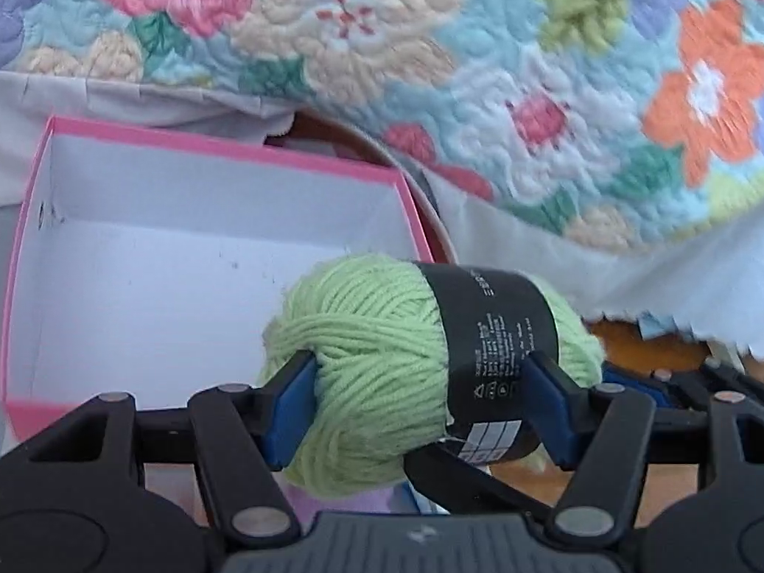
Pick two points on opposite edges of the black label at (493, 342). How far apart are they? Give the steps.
True span ≈ 6.0 cm
Edges: (483, 269), (511, 459)
Span in the image = √((511 - 483)² + (459 - 269)²) = 192 px
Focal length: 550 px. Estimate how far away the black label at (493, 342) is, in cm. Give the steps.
Depth = focal length · true span / span in the image = 550 · 6.0 / 192 = 17.2 cm
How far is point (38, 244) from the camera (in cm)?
33.1
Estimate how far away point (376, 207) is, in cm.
48.0
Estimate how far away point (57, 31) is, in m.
0.332
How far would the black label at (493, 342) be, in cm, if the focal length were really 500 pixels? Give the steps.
Depth = focal length · true span / span in the image = 500 · 6.0 / 192 = 15.6 cm
